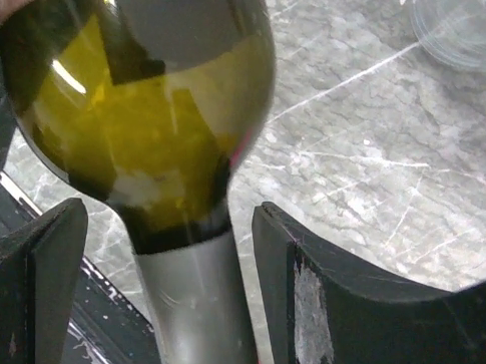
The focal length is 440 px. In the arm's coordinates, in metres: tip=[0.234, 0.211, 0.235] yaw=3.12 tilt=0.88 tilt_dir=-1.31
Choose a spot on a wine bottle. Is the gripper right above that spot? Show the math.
Wine bottle: at (129, 18)
Where the gripper would land: (169, 209)
Gap right in the picture: about 0.011 m (measured in the arm's xy plane; from this camera angle, the point appears left of the landing spot)
Gap up in the picture: about 0.050 m
Picture right, in the arm's axes = (cos(yaw), sin(yaw)) = (cos(3.12), sin(3.12)) = (-1.000, 0.022)
Picture up, in the arm's axes = (-sin(yaw), cos(yaw)) = (-0.022, -1.000)
Move = gap right * picture right + gap up * picture up = 0.011 * (-1.000, 0.022) + 0.050 * (-0.022, -1.000) = (-0.012, -0.050) m
Goal = tip + move = (0.234, 0.211) + (-0.012, -0.050) = (0.222, 0.161) m
Distance to move = sqrt((-0.012)^2 + (-0.050)^2) = 0.051 m
Lined up (within 0.02 m)? 0.051 >= 0.02, so no
